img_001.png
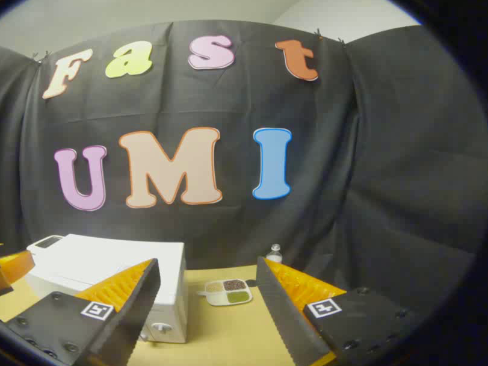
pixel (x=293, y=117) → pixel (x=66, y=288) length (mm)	955
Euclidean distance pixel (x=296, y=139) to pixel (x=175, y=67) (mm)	581
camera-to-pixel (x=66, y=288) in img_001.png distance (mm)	211
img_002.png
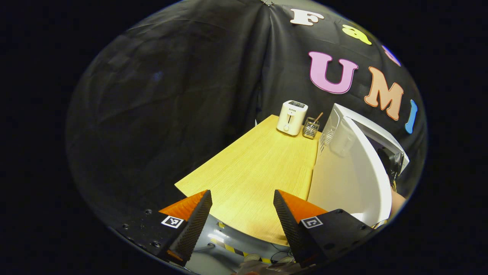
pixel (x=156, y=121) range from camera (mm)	302
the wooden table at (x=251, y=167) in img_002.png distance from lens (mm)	367
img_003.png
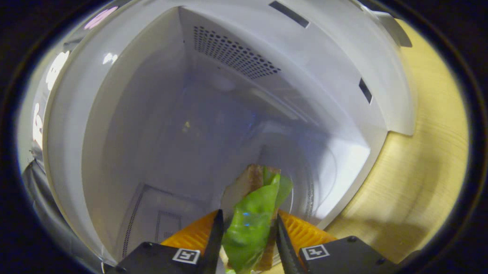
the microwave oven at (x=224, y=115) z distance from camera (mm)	319
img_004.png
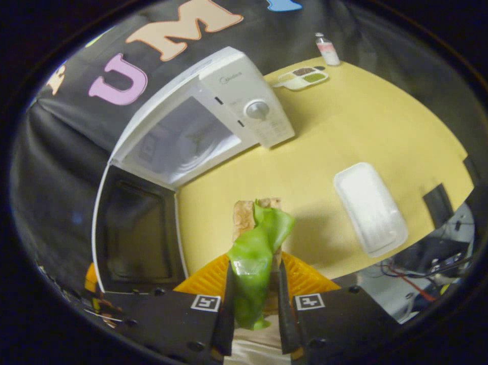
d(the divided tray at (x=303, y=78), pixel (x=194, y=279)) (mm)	630
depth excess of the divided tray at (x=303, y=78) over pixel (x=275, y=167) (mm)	67
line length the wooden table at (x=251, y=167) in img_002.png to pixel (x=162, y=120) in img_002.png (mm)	331
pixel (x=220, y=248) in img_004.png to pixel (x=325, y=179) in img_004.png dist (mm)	281
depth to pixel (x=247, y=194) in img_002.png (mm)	282
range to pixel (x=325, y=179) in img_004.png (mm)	280
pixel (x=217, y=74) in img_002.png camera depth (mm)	419
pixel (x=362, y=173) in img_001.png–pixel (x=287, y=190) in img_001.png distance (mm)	388
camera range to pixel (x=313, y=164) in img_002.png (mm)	412
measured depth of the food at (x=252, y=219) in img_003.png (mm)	93
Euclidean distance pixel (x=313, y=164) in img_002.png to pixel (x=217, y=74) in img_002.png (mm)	555
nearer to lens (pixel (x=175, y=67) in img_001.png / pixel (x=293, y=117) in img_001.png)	pixel (x=175, y=67) in img_001.png
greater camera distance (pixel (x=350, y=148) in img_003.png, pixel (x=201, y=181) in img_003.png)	pixel (x=201, y=181) in img_003.png
